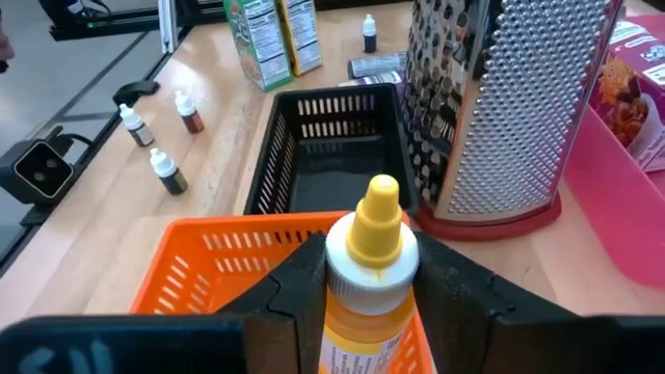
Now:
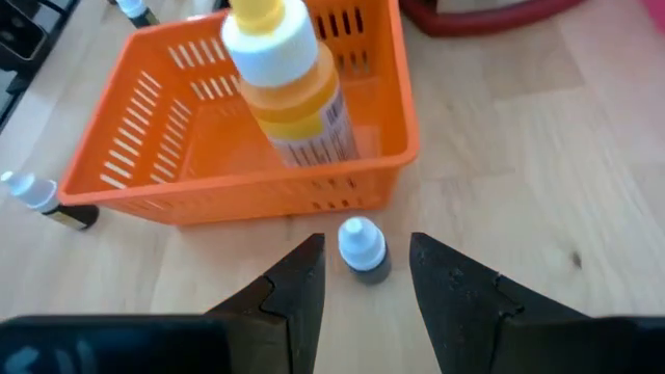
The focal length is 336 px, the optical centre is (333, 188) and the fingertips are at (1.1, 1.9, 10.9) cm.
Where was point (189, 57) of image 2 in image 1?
[219, 242]
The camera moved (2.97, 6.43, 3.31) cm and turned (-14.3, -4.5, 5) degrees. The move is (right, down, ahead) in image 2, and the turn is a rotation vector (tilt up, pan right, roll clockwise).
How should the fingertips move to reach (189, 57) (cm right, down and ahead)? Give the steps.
Same point in image 1: (219, 242)
Lens distortion: small
Without the rotation = (219, 242) rotated by (14.3, 4.5, -5) degrees = (250, 166)
Shift in y = 166 - 57 = 109 px
Pixels from centre = 166 - 188 = -22 px
Depth = (focal length * move down - pixels from centre * move ahead) / shift = (336 * 6.43 - (-22) * 3.31) / 109 = (2160.48 - (-72.82)) / 109 = 2233.3 / 109 = 20.5 cm
Right of the camera: about -8.9 cm
Down from the camera: about -8.1 cm
From the fingertips = (right, down, depth) - fingertips = (-8.9, -8.1, 20.5) - (1.1, 1.9, 10.9) = (-10.0, -10.0, 9.6) cm
Between the fingers? no
